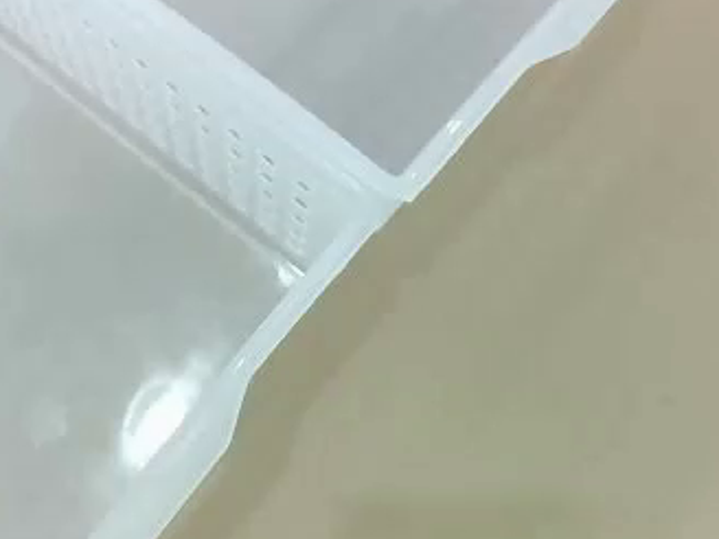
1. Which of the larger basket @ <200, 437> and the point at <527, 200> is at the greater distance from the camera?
I think the point at <527, 200>.
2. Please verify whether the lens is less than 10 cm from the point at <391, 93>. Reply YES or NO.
NO
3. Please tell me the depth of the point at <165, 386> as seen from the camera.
Roughly 25.4 cm.
